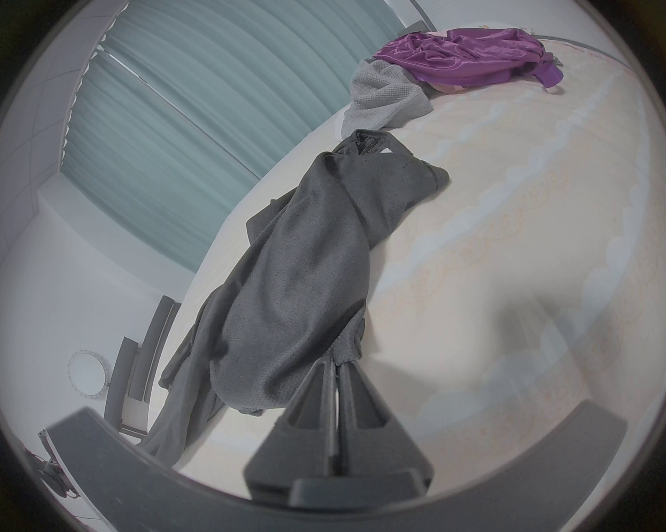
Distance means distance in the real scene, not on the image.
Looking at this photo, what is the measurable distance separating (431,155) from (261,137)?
1512mm

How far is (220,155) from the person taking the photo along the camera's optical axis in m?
1.198

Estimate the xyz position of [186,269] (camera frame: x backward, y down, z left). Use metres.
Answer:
(-2.009, 0.042, 1.967)

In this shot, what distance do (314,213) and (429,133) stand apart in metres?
0.171

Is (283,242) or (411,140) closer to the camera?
(283,242)

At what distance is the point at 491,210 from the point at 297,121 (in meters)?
1.527

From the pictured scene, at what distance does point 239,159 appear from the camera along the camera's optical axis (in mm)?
1260

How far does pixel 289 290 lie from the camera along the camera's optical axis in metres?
0.103

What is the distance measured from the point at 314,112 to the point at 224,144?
75.1 cm

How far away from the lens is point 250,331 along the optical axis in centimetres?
10.6

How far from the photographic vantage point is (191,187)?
52.25 inches

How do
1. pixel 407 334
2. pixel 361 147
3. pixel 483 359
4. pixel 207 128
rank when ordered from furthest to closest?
pixel 207 128 → pixel 361 147 → pixel 407 334 → pixel 483 359

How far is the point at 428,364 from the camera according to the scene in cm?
6.8

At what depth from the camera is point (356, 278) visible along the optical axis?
0.332 feet

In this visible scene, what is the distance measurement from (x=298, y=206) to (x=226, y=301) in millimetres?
85

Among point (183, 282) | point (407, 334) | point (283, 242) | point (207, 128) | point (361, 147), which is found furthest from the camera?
point (183, 282)

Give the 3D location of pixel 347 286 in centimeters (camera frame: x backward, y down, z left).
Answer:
(-9.9, 1.1, -0.8)

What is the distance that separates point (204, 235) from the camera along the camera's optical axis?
5.659 feet

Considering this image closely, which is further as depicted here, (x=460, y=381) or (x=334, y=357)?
(x=334, y=357)

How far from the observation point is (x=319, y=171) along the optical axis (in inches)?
4.57

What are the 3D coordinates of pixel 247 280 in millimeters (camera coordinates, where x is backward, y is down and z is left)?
(-124, 11, 62)

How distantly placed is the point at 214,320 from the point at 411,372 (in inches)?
5.14

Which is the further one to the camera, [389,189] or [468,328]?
[389,189]
